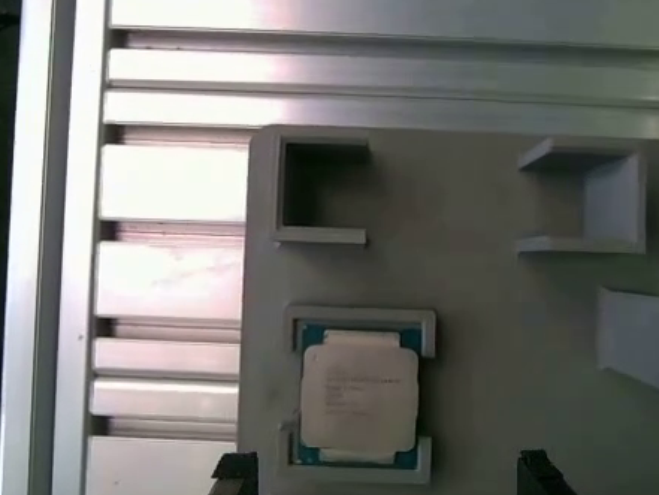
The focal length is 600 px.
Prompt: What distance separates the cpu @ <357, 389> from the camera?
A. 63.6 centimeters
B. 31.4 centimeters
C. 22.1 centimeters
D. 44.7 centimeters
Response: C

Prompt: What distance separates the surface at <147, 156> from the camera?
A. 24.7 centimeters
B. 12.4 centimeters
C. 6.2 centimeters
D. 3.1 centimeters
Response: A

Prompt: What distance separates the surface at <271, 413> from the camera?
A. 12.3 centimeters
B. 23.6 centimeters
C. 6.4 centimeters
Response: B

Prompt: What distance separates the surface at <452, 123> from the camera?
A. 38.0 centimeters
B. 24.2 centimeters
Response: B

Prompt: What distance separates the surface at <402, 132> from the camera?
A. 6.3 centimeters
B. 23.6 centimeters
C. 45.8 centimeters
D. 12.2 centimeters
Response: B

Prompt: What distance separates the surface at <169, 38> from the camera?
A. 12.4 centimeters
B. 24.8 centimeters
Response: B

